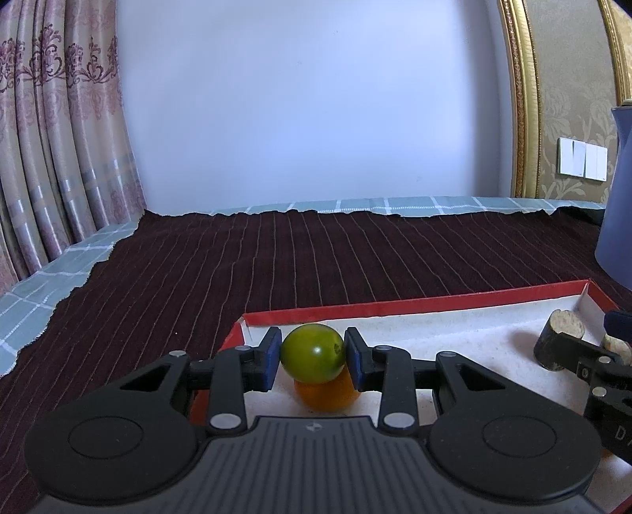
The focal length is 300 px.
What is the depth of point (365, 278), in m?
0.306
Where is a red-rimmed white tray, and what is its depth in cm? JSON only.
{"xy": [494, 329], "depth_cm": 20.5}
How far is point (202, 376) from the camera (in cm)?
8.9
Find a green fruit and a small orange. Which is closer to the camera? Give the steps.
Green fruit: pixel (312, 350), depth ≈ 12.9 cm
Small orange: pixel (334, 395), depth ≈ 15.5 cm
Depths: 12.9 < 15.5
Closer to the camera: green fruit
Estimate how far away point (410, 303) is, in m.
0.206
